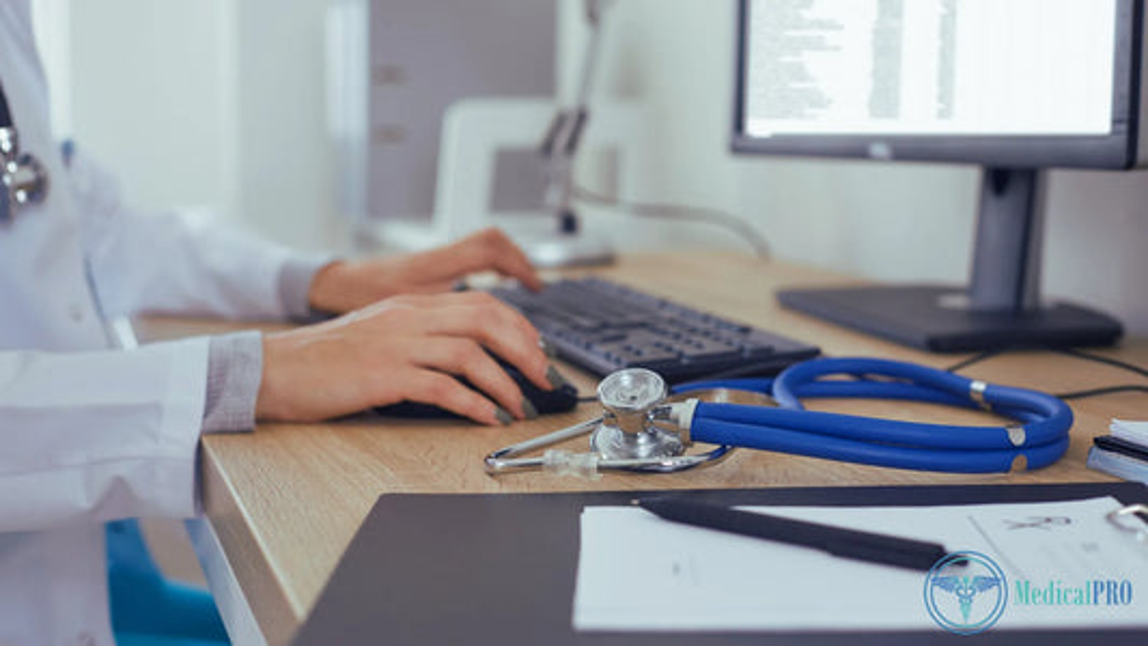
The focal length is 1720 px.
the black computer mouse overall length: 11.7 centimetres
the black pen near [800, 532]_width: 1.0 centimetres
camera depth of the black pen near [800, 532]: 79.2 centimetres
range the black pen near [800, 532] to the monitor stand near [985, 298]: 52.5 centimetres
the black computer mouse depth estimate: 100.2 centimetres
